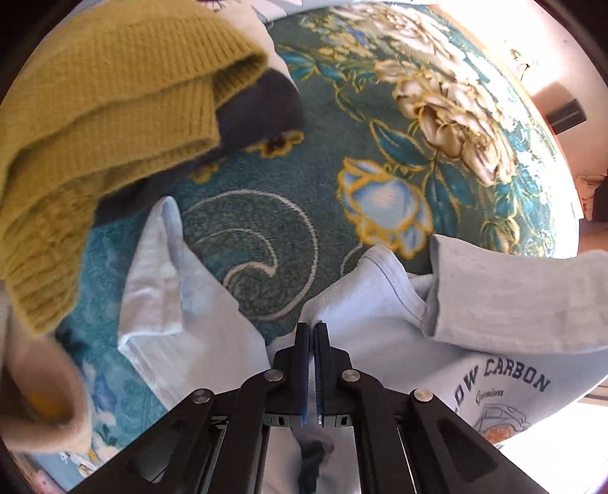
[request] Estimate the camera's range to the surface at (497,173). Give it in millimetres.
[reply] approximately 198 millimetres
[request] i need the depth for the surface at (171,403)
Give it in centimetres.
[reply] approximately 11.8 centimetres
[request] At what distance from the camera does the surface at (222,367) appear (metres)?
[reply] approximately 0.129 metres
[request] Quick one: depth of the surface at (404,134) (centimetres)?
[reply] approximately 17.2 centimetres
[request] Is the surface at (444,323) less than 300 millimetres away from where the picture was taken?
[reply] yes
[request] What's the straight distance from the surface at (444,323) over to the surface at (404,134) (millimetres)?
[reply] approximately 160 millimetres
